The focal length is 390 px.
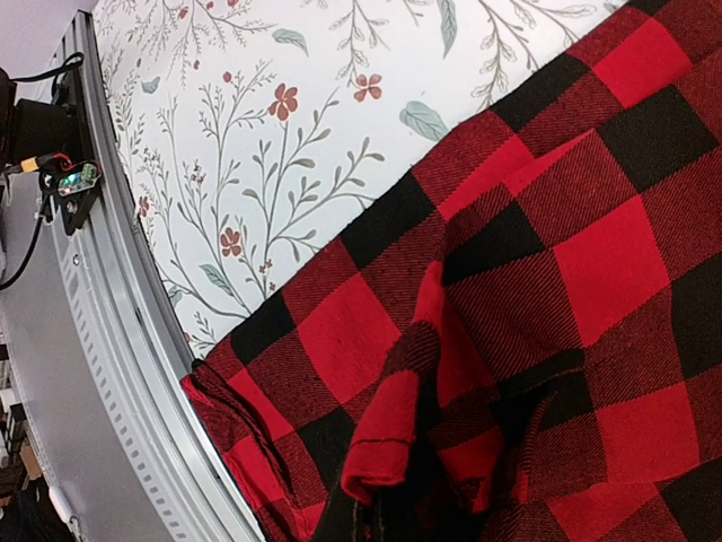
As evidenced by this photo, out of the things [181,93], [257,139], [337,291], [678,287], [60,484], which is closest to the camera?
[678,287]

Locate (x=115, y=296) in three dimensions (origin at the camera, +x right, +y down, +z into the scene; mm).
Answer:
(-187, 21, 250)

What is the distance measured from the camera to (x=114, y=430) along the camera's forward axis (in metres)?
0.265

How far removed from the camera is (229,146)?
0.193m

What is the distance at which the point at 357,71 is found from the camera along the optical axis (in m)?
0.158

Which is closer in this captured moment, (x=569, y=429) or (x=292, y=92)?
(x=569, y=429)

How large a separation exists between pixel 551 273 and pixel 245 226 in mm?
145

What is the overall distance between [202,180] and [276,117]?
60 mm

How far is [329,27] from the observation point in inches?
6.45

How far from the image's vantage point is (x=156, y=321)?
0.227 meters

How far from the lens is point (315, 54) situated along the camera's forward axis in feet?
0.550

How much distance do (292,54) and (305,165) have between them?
6.2 centimetres

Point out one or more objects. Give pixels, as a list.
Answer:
- flannel shirt [417, 440]

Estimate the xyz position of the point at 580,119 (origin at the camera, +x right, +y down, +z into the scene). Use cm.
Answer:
(7.4, -5.1, 11.0)

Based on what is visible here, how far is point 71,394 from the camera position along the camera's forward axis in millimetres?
309

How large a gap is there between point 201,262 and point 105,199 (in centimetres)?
13.6

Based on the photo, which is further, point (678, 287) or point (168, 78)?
point (168, 78)

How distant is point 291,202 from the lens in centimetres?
17.5
